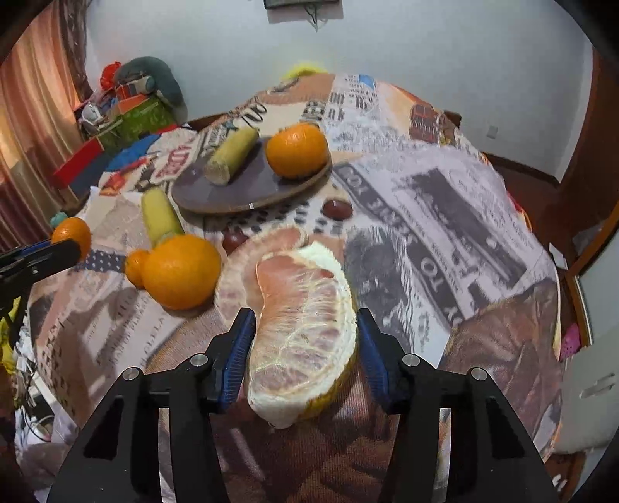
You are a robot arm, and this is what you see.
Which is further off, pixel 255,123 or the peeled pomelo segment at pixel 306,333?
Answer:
pixel 255,123
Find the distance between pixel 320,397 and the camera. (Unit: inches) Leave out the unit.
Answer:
3.0
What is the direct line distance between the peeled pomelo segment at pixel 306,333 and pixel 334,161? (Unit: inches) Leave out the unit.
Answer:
9.0
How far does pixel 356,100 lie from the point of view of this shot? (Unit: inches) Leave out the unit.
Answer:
17.8
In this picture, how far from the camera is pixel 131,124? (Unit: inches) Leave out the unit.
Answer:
40.6
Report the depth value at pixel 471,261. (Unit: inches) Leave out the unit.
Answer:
7.3
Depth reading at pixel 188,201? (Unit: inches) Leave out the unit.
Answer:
9.3
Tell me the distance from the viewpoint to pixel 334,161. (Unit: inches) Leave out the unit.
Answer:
10.6
